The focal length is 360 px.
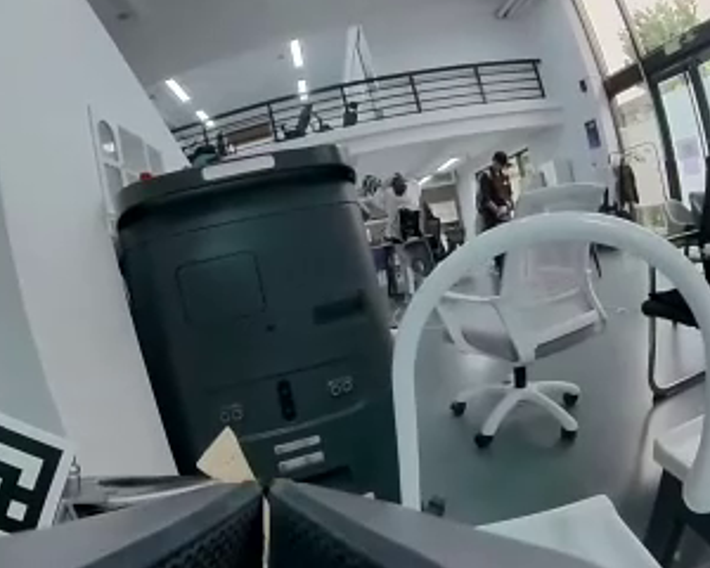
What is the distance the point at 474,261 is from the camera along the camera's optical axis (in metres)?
0.202

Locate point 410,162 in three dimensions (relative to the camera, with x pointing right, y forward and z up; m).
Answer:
(0.936, 5.840, 1.975)

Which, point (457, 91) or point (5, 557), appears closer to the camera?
point (5, 557)

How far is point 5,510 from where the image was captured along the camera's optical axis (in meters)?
0.101

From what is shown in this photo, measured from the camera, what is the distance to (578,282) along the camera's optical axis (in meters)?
1.256

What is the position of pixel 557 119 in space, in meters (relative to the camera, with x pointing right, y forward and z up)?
(3.342, 5.465, 2.644)

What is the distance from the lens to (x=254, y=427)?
654mm

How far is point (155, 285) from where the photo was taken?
0.591 metres

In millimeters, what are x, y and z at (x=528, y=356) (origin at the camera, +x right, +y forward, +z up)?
(550, 1099, -216)

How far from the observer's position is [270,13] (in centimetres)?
460.7

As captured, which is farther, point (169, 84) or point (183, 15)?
point (169, 84)

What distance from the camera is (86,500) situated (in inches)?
5.48

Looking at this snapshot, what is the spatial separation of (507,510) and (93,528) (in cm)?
119.1

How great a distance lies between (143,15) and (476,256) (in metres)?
6.168

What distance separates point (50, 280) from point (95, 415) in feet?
0.649

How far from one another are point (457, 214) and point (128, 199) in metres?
6.073

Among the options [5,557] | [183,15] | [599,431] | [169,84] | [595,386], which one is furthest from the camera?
[169,84]

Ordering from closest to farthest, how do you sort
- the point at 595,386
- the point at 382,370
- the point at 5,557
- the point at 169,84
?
the point at 5,557 < the point at 382,370 < the point at 595,386 < the point at 169,84

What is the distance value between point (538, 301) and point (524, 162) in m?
5.880

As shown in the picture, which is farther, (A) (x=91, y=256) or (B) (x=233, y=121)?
(B) (x=233, y=121)

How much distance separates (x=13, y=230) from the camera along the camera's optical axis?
11.82 inches

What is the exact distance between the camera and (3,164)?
0.293 meters

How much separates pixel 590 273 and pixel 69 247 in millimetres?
1567
